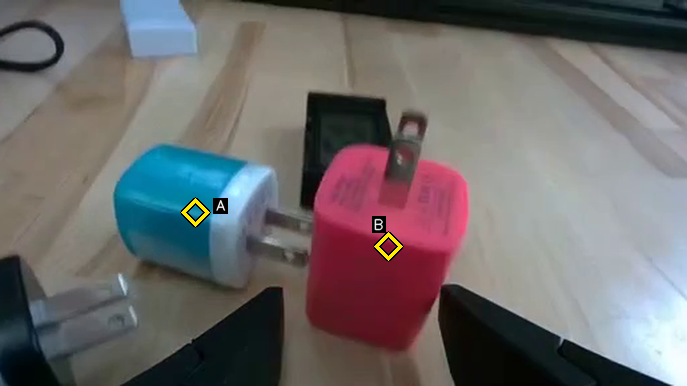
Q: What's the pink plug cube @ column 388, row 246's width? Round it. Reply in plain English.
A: Edge to edge, the pink plug cube @ column 388, row 246 spans 3 cm.
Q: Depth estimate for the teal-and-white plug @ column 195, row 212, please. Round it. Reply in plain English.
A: The teal-and-white plug @ column 195, row 212 lies at roughly 11 cm from the camera.
